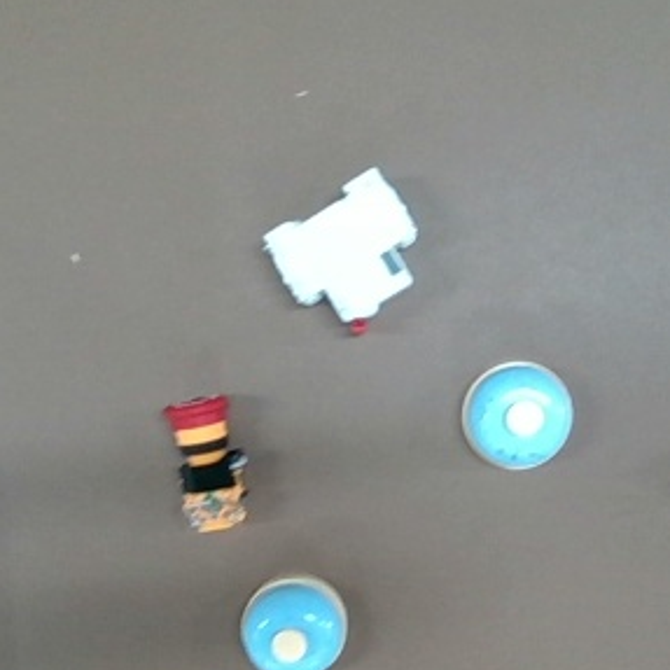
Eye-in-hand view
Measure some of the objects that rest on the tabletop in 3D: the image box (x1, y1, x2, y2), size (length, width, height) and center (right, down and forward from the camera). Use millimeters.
- blue round cap: [462, 362, 574, 469], [60, 57, 32], [106, 46, 524] mm
- small toy figure: [163, 395, 247, 532], [78, 38, 33], [-72, 76, 537] mm

